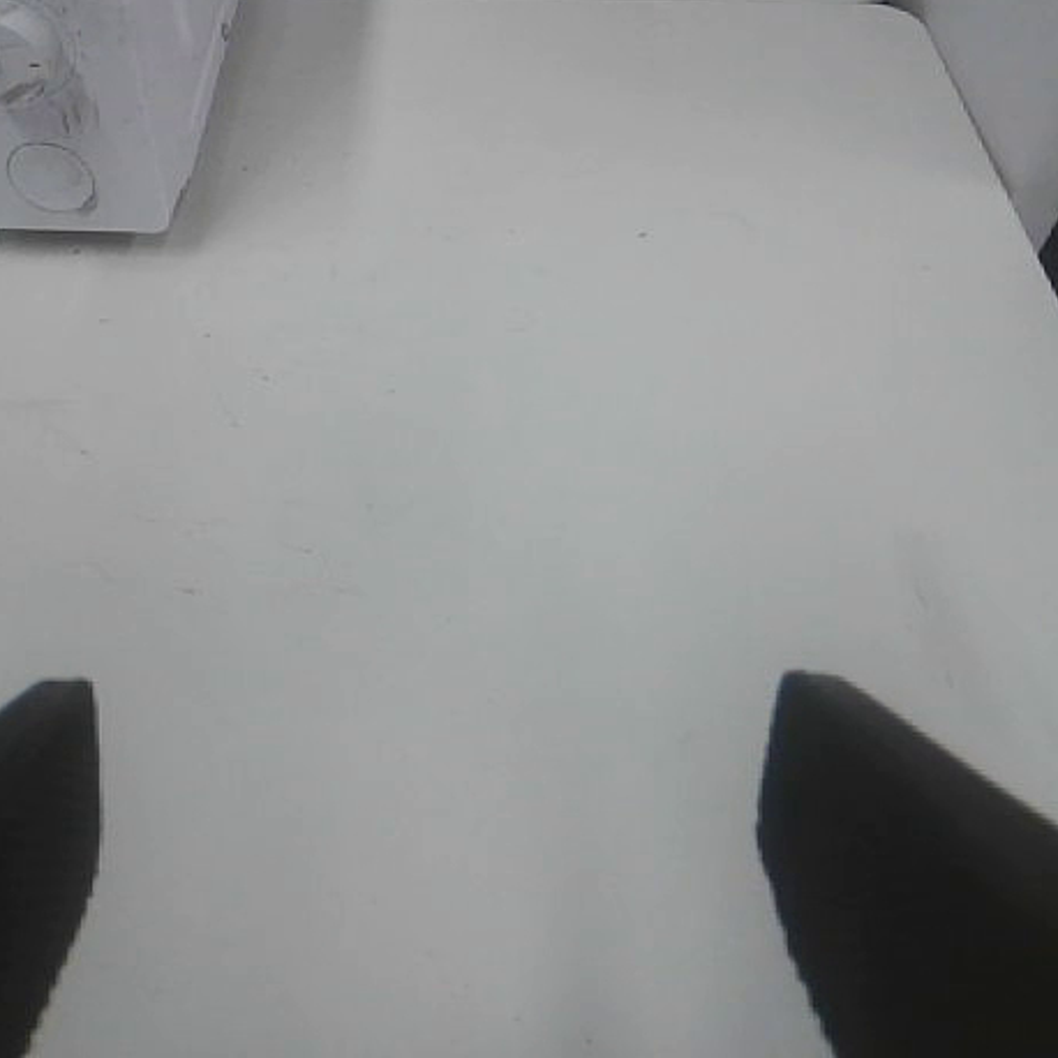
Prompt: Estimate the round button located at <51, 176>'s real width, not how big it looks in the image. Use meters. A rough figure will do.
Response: Maybe 0.04 meters.

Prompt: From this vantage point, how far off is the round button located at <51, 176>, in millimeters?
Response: The camera is 499 millimeters from the round button located at <51, 176>.

